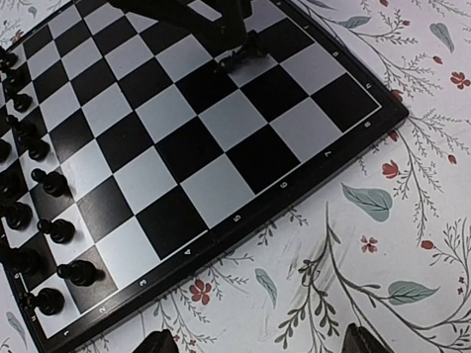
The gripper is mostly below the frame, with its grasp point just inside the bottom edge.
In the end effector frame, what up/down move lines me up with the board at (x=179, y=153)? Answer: Should be 1.4 centimeters up.
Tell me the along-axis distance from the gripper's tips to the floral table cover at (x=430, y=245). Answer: 8.4 centimeters or so.
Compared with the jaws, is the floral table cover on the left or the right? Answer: Pretty sure it's right.
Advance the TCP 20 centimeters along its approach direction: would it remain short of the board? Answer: No
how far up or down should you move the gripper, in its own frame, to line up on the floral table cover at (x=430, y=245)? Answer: You'd move 3.0 centimeters down.
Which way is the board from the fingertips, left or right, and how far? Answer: Around 4.5 centimeters left.
